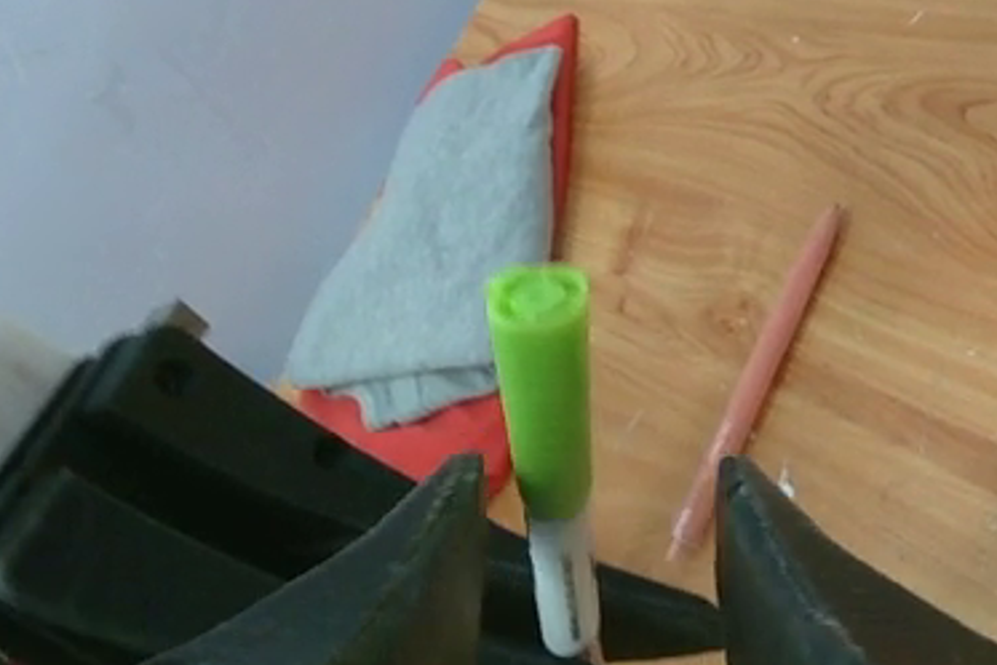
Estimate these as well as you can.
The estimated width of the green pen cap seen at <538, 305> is 1.1 centimetres.
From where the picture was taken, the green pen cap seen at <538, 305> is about 11.9 centimetres away.
